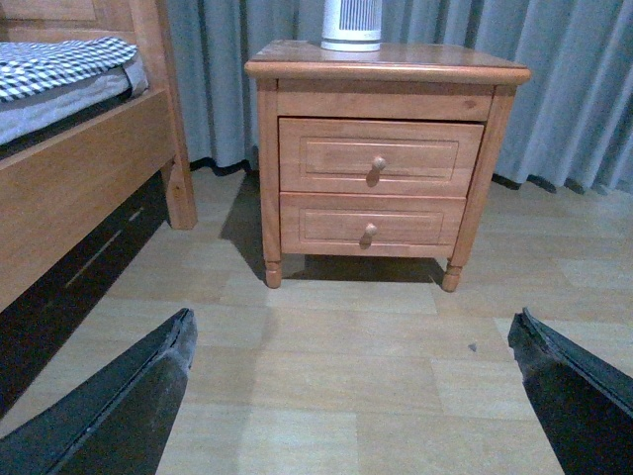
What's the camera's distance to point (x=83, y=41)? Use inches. Roughly 31.3 inches.
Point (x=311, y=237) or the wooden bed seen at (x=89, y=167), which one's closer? That would be the wooden bed seen at (x=89, y=167).
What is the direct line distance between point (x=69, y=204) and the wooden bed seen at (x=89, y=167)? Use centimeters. About 7.3 centimeters.
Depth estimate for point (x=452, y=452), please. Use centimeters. 57.1 centimeters or so.
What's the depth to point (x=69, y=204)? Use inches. Point (x=69, y=204) sits about 22.8 inches away.
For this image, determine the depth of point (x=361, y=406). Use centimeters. Estimated at 63.4 centimeters.
